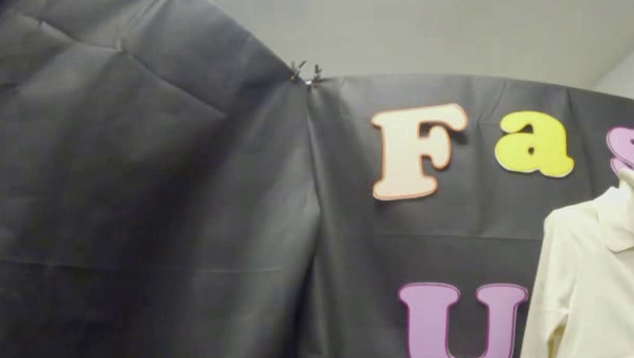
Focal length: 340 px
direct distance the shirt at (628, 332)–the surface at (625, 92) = 250.7 centimeters
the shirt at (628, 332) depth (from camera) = 29.8 centimeters
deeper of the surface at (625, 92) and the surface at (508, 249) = The surface at (625, 92)
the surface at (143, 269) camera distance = 53.7 centimeters
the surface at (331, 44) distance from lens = 235.0 centimeters
